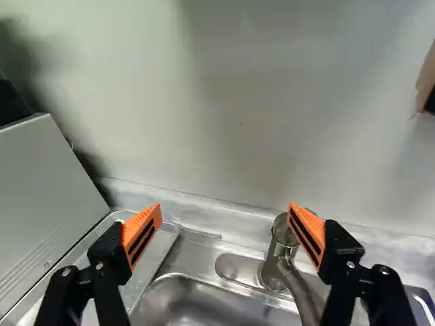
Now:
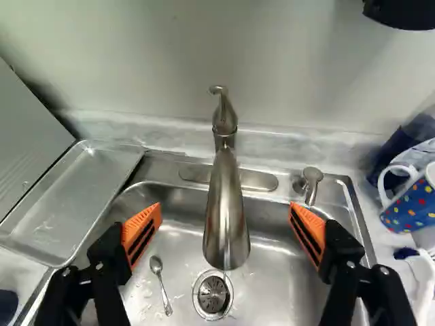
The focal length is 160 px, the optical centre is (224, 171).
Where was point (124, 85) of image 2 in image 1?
[172, 168]
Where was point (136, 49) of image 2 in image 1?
[194, 142]
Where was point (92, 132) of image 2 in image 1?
[128, 203]
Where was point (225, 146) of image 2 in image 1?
[287, 256]
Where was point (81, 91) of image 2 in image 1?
[130, 167]
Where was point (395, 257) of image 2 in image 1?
out of view
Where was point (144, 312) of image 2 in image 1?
out of view
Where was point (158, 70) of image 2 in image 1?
[211, 160]
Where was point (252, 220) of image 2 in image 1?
out of view
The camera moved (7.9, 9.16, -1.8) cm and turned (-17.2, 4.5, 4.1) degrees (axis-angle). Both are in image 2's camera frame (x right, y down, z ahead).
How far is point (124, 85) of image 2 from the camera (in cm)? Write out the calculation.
Same point in image 1: (172, 168)
Lens distortion: small
With the camera's turn undone = (172, 168) rotated by (17.2, -4.5, -4.1) degrees = (153, 122)
Shift in y = 122 − 85 = 37 px
Pixels from centre = 122 − 171 = -49 px
Depth = (focal length × move down − pixels from centre × move ahead) ÷ shift = (160 × 9.16 − (-49) × (-1.8)) ÷ 37 = (1465.6 − 88.2) ÷ 37 = 1377.4 ÷ 37 = 37.2 cm
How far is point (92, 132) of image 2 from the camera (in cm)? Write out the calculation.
Same point in image 1: (128, 203)
Lens distortion: small
With the camera's turn undone = (128, 203) rotated by (17.2, -4.5, -4.1) degrees = (113, 162)
Shift in y = 162 − 132 = 30 px
Pixels from centre = 162 − 171 = -9 px
Depth = (focal length × move down − pixels from centre × move ahead) ÷ shift = (160 × 9.16 − (-9) × (-1.8)) ÷ 30 = (1465.6 − 16.2) ÷ 30 = 1449.4 ÷ 30 = 48.3 cm
